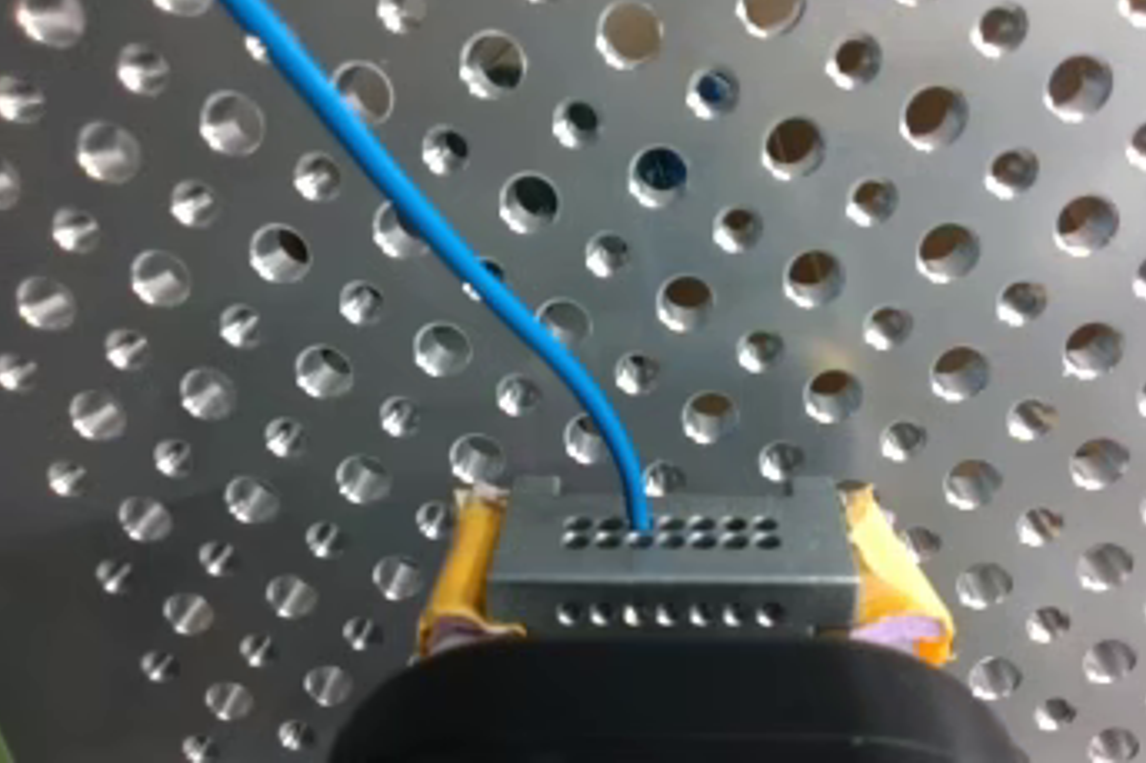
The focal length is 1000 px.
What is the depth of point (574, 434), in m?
0.17
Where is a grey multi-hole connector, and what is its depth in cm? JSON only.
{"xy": [741, 568], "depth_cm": 10.9}
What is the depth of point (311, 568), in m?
0.18
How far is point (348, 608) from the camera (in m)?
0.18
